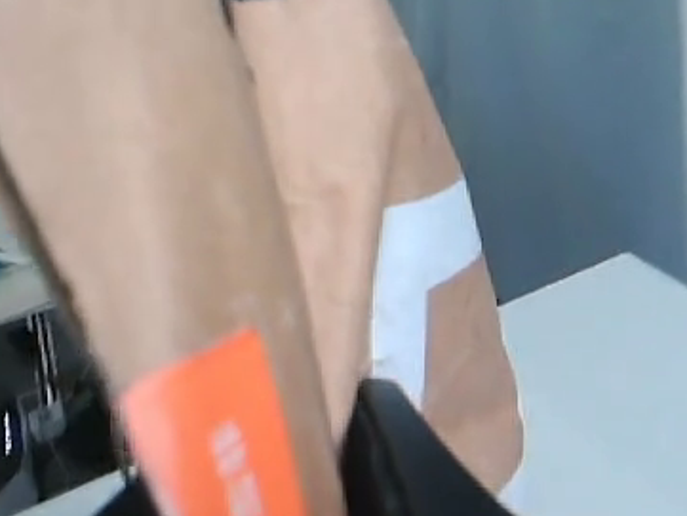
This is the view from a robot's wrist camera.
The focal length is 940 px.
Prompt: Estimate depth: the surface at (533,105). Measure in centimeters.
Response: Somewhere near 137.2 cm.

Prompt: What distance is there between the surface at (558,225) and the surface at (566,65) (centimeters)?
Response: 29.3 cm or so.

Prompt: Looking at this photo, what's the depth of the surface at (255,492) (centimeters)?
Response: It's about 8.4 cm away.

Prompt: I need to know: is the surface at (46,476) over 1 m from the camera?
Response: Yep

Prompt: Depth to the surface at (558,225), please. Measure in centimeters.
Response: About 146.2 cm.

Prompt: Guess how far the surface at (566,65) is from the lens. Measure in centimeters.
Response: It's about 125.4 cm away.

